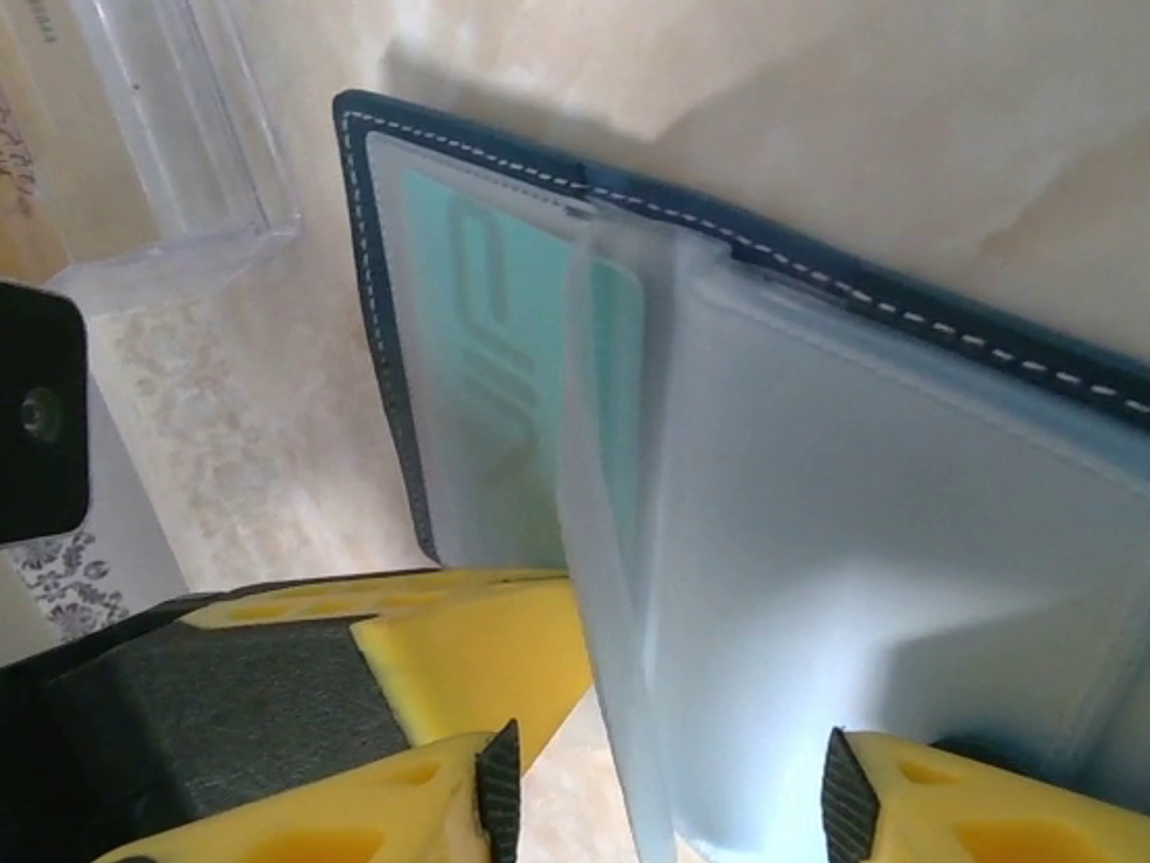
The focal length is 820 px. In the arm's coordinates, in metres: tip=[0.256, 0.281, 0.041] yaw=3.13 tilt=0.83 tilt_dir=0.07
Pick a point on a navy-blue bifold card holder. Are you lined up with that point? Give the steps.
Navy-blue bifold card holder: pixel (834, 493)
Where the gripper would land if it went straight down: (815, 662)
Error right in the image ≈ 0.001 m
Error up in the image ≈ 0.027 m
Image right, in the arm's axes = (cos(yaw), sin(yaw)) = (cos(3.13), sin(3.13)) = (-1.000, 0.012)
Image up, in the arm's axes = (-sin(yaw), cos(yaw)) = (-0.012, -1.000)
Move = error right · image right + error up · image up = 0.001 · (-1.000, 0.012) + 0.027 · (-0.012, -1.000) = (-0.001, -0.027) m
Goal = tip + move = (0.256, 0.281) + (-0.001, -0.027) = (0.255, 0.254) m
Length of the move = √((-0.001)² + (-0.027)²) = 0.027 m
Lined up (within 0.02 m)? 0.027 ≥ 0.02, so no
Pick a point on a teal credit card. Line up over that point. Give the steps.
Teal credit card: pixel (487, 271)
Where the gripper would land if it went straight down: (815, 662)
Error right in the image ≈ -0.065 m
Error up in the image ≈ 0.040 m
Image right, in the arm's axes = (cos(yaw), sin(yaw)) = (cos(3.13), sin(3.13)) = (-1.000, 0.012)
Image up, in the arm's axes = (-sin(yaw), cos(yaw)) = (-0.012, -1.000)
Move = error right · image right + error up · image up = -0.065 · (-1.000, 0.012) + 0.040 · (-0.012, -1.000) = (0.065, -0.041) m
Goal = tip + move = (0.256, 0.281) + (0.065, -0.041) = (0.321, 0.240) m
Length of the move = √(0.065² + (-0.041)²) = 0.077 m
Lined up already (within 0.02 m)? 0.077 ≥ 0.02, so no
